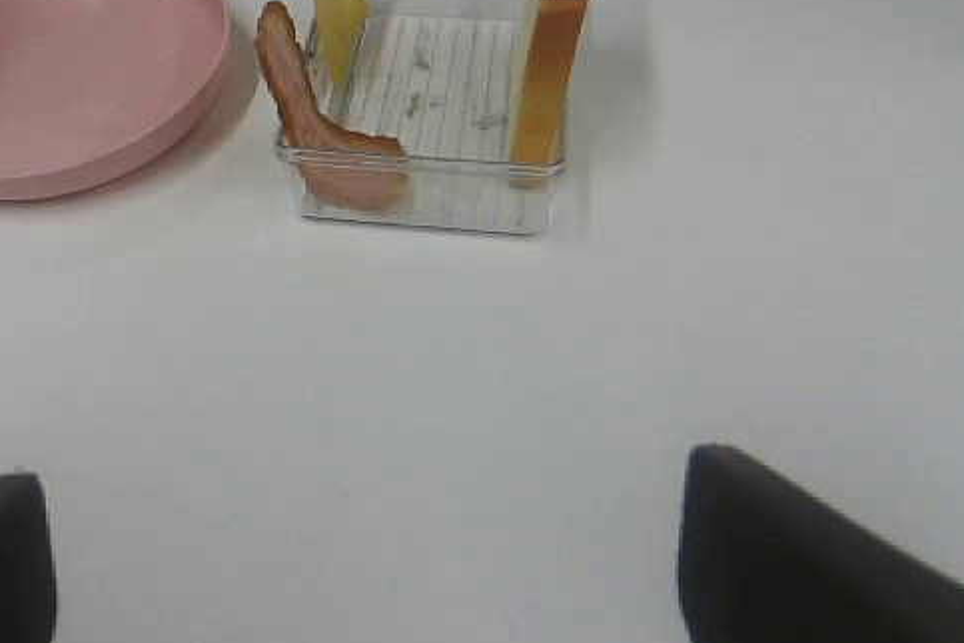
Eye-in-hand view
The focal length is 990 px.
1. How much more forward travel do the fingers need to be level with the pinched bacon strip at pixel (352,186)? [centimetres]
Estimated 34.7 centimeters.
